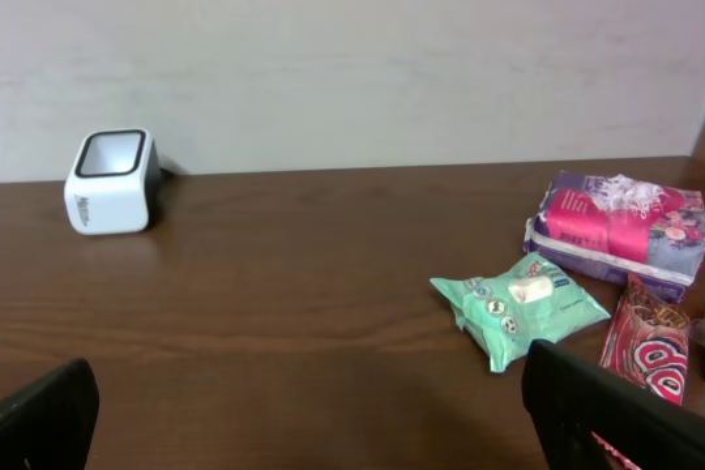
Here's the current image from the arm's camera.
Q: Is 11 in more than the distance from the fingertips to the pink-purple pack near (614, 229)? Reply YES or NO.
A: NO
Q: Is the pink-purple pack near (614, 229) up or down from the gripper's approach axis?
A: down
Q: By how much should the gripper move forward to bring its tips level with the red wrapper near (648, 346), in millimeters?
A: 160 mm
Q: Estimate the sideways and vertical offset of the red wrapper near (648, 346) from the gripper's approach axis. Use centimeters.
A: 23.9 cm to the right, 12.0 cm down
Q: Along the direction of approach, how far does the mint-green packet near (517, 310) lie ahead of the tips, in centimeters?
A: 18.2 cm
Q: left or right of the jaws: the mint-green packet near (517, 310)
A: right
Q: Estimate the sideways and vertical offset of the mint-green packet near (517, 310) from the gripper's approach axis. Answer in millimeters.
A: 156 mm to the right, 105 mm down
